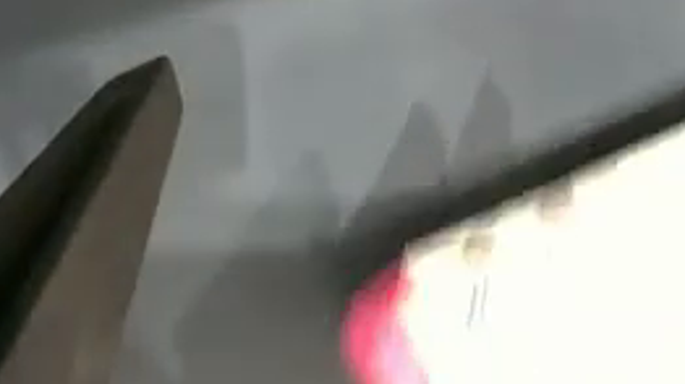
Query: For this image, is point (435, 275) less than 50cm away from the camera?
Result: yep
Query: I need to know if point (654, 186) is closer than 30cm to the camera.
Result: yep
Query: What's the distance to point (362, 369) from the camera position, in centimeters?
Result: 22.8cm
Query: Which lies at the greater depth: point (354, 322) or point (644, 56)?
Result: point (644, 56)
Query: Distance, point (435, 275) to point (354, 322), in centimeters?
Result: 5.0cm
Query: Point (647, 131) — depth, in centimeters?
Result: 26.6cm
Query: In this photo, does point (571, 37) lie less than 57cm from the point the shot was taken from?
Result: yep
